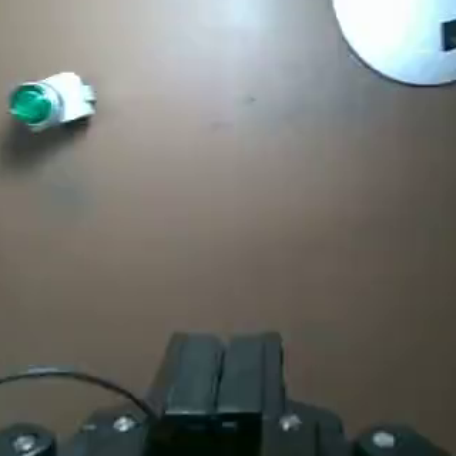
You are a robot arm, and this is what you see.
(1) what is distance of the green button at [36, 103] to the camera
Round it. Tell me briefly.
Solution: Roughly 13 inches from the viewpoint.
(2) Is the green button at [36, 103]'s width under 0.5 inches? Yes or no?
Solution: no
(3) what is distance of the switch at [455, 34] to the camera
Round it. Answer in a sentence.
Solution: It's roughly 15 inches from the lens.
